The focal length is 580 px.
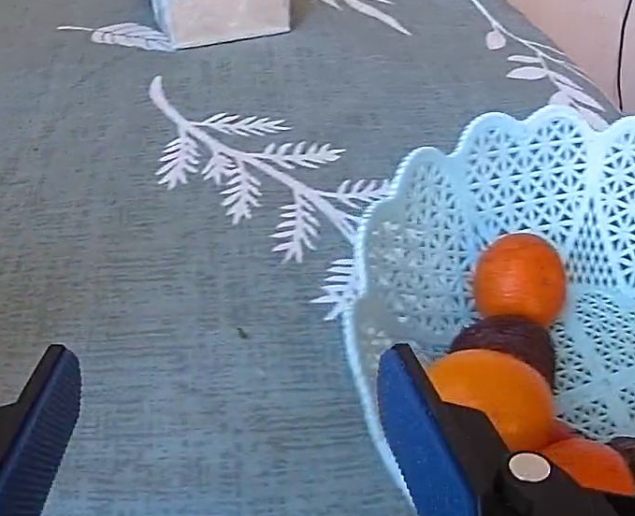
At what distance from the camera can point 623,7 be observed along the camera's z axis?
4.000 feet

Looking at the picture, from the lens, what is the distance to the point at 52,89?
12.85 inches

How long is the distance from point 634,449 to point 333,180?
0.621 ft

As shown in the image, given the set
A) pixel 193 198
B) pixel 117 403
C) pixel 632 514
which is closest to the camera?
pixel 632 514

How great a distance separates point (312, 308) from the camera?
0.753 ft

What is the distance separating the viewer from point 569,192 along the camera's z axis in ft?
0.803

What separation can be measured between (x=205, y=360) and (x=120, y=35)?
0.289m

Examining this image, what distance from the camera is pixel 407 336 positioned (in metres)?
0.196

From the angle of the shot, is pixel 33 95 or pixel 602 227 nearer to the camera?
pixel 602 227

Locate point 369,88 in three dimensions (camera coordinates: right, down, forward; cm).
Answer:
(3.5, -10.6, 35.3)

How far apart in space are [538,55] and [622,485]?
1.196ft

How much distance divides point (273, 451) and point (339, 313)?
0.216 feet

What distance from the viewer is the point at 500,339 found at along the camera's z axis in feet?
0.607

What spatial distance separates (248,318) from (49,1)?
377mm

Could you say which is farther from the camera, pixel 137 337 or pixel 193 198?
pixel 193 198

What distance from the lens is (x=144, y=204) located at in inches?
10.38

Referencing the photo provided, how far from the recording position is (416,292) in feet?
0.685

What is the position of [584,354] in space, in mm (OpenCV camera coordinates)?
(110, 40, 215)

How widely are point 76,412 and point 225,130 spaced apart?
0.225 meters

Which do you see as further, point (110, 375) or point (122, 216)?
point (122, 216)

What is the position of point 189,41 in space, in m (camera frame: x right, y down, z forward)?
(-0.086, -0.150, 0.372)

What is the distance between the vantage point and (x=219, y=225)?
258 millimetres

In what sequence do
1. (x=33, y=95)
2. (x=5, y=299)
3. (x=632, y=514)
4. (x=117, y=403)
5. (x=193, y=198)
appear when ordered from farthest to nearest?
1. (x=33, y=95)
2. (x=193, y=198)
3. (x=5, y=299)
4. (x=117, y=403)
5. (x=632, y=514)
